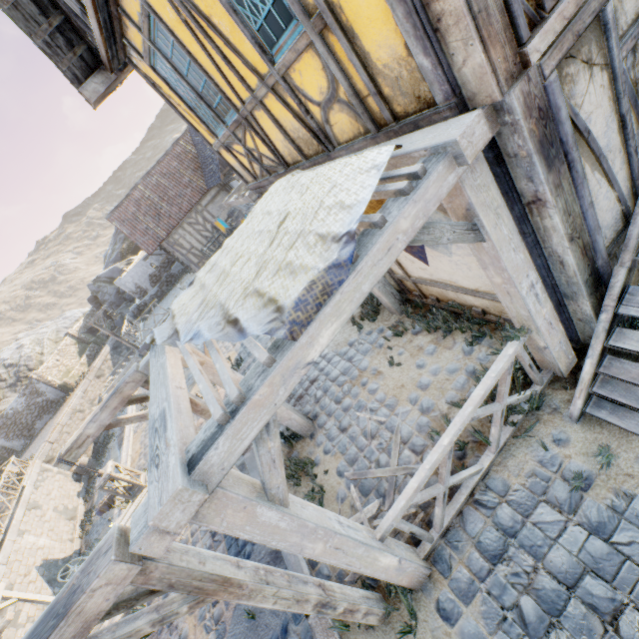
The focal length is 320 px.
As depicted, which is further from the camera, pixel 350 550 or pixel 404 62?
pixel 350 550

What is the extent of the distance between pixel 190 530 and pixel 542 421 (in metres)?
6.45

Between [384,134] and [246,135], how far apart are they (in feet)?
9.40

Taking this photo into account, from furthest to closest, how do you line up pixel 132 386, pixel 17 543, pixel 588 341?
pixel 17 543
pixel 132 386
pixel 588 341

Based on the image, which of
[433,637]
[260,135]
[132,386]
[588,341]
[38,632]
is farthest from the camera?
[260,135]

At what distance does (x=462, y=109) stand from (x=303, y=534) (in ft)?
10.5

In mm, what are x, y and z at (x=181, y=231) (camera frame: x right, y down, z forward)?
(-8528, -5449, 19703)

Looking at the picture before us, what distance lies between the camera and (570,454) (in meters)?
3.12

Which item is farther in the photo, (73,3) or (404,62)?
(73,3)

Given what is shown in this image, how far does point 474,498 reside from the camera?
3436mm

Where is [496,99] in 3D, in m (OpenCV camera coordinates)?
(1.11, -1.38, 2.00)

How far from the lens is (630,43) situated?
7.55 ft

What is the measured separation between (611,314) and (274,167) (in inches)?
184

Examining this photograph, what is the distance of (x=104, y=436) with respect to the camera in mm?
24719

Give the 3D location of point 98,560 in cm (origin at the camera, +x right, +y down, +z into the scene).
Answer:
(-129, 140, 186)

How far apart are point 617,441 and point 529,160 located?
2687 mm

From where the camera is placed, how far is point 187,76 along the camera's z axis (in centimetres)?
448

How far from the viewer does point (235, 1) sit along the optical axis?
2.72 m

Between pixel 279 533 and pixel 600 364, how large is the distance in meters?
3.31

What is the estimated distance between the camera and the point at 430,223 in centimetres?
219

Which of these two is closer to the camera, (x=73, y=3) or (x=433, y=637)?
(x=433, y=637)

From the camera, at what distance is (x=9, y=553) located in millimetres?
13914

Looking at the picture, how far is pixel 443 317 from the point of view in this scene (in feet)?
17.1
